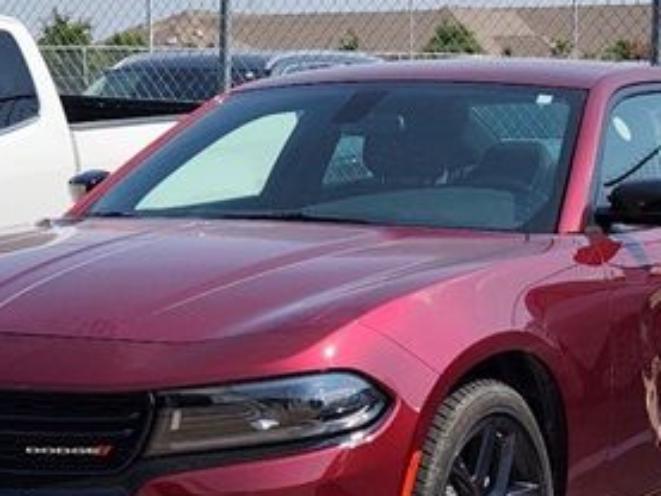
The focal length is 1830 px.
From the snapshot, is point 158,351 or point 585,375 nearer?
point 158,351

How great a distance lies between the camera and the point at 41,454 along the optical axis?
3880 mm

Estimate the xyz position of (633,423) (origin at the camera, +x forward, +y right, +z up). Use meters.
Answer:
(4.94, 0.82, -0.47)

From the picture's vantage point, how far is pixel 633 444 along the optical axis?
494 cm

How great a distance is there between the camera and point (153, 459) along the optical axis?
3.80 meters

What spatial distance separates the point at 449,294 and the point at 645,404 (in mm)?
1012

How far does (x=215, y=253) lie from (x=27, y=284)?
486mm

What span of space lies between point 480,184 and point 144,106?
448 cm

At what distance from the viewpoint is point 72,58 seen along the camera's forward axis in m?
21.8

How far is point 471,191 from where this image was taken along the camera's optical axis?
505cm

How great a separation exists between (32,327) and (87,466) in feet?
1.23

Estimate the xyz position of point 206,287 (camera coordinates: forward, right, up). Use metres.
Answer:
(4.22, -0.29, -0.09)

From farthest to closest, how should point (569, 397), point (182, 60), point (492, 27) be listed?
point (492, 27) > point (182, 60) > point (569, 397)

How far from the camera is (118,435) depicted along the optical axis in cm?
384

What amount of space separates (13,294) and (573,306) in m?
1.41

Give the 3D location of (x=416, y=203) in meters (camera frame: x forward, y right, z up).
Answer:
(5.05, 0.24, 0.12)

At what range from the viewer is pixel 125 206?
5.45 meters

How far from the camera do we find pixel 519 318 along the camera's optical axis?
4395mm

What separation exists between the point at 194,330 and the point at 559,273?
1119 mm

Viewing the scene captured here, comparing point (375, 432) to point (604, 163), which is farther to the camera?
point (604, 163)

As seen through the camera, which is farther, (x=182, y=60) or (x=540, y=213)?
(x=182, y=60)

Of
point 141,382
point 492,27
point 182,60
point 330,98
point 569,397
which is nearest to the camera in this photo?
point 141,382

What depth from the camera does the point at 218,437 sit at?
12.5ft
